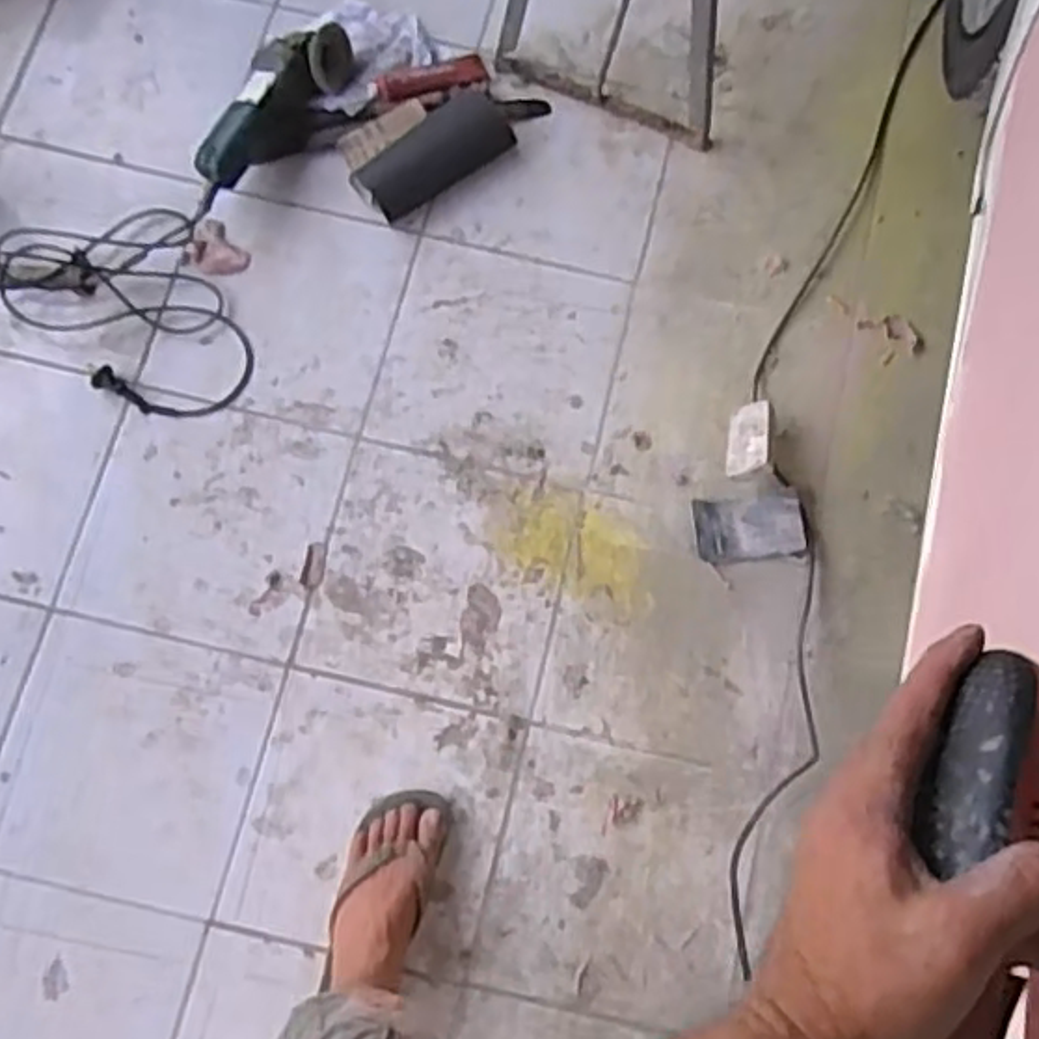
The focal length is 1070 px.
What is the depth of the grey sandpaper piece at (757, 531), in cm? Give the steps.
Opposite edges: (694, 534), (807, 523)
Real size ≈ 14.5 cm
Apparent size = √((807 - 694)² + (534 - 523)²) = 114 px
Distance from the camera = focal length × real size / apparent size = 1070 × 14.5 / 114 = 136.1 cm
